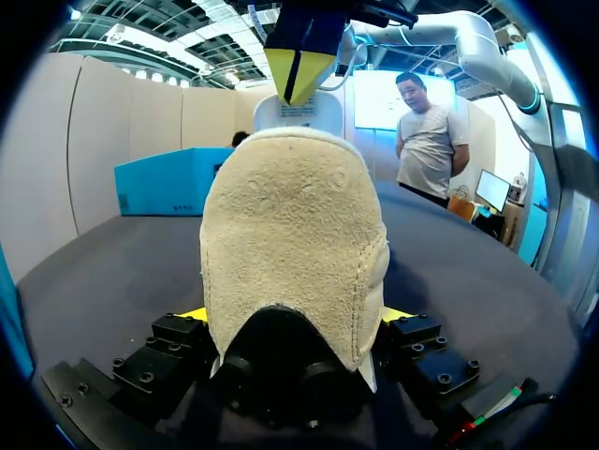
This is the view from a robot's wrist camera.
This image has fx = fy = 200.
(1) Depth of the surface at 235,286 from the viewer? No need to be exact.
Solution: The z-distance from the camera to the surface at 235,286 is 3 inches.
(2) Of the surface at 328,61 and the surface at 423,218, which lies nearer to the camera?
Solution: Comparing the surface at 328,61 and the surface at 423,218, the smaller distance from the camera belongs to the surface at 328,61.
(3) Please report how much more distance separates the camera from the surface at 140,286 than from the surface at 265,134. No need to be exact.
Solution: Taking the surface at 265,134 as the reference, the surface at 140,286 is farther away by 3 inches.
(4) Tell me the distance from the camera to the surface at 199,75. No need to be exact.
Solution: Looking through the camera, the surface at 199,75 is about 139 inches away.
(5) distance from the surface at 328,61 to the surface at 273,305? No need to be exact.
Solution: The distance of the surface at 328,61 from the surface at 273,305 is about 5 inches.
